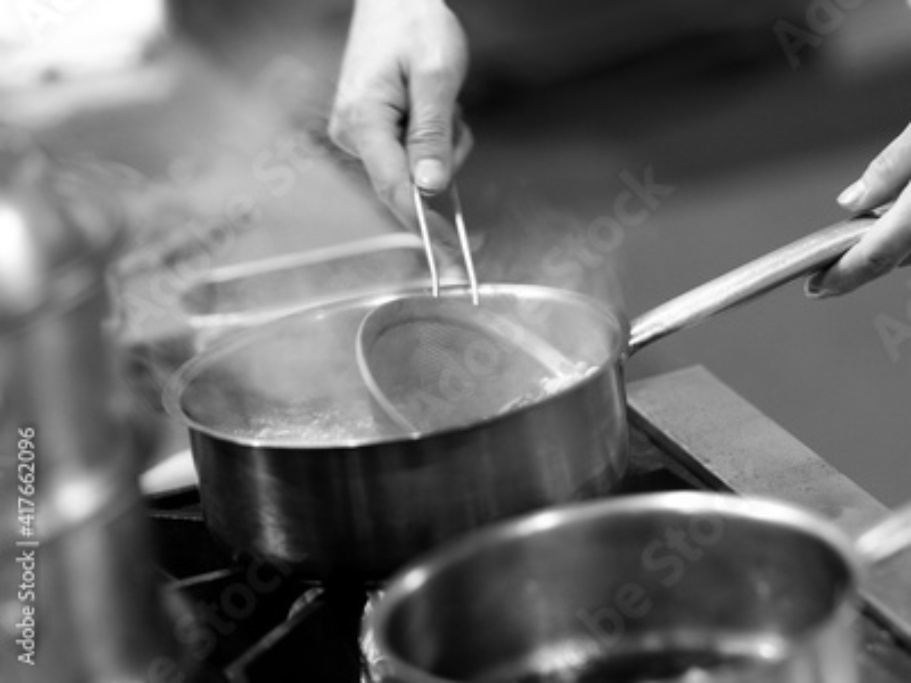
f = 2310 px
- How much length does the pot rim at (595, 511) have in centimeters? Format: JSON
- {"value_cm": 18.2}
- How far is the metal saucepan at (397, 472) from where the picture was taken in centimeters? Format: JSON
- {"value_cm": 109.2}
